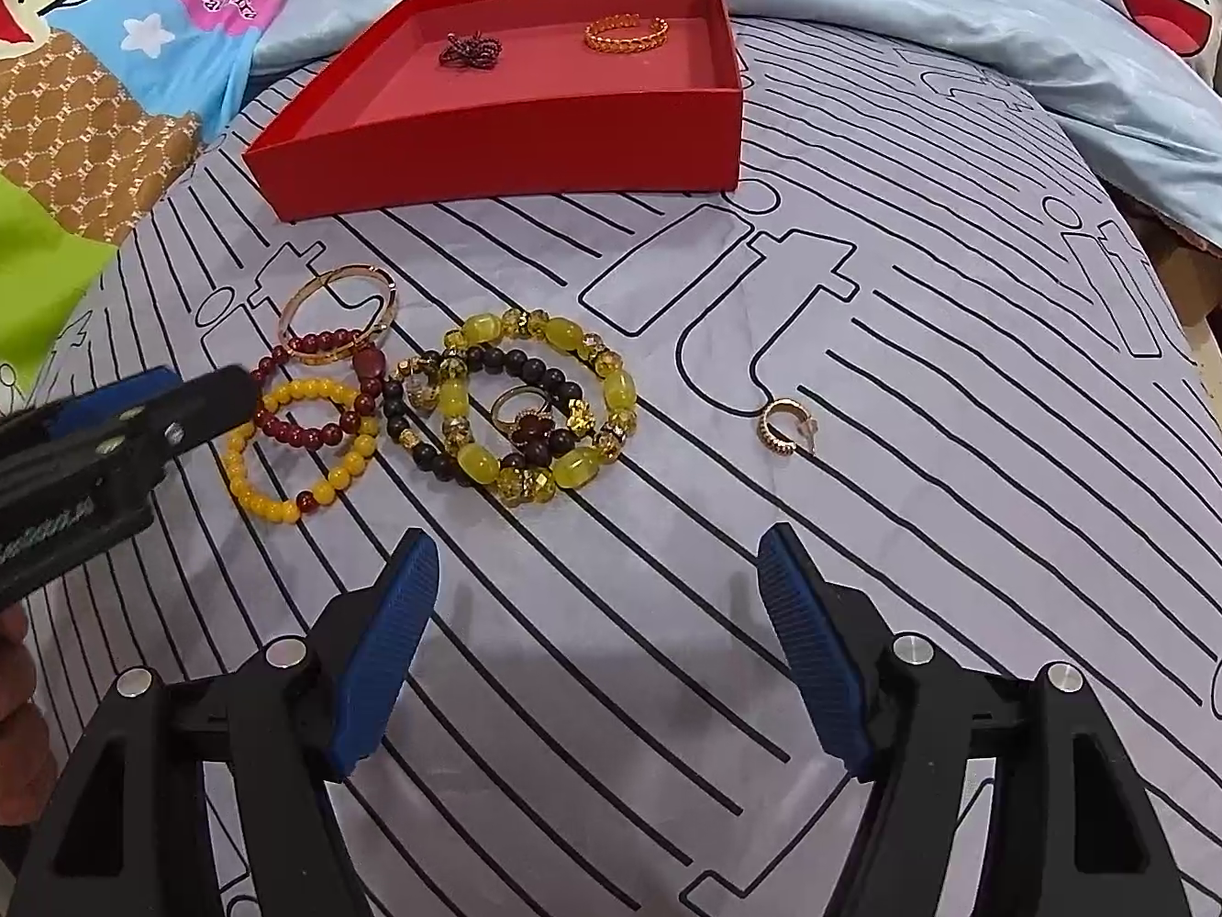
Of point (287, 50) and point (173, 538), point (287, 50) is higher.
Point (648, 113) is 4 cm above the bed.
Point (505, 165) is 2 cm above the bed.
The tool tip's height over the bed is 3 cm.
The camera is 16 cm above the bed.
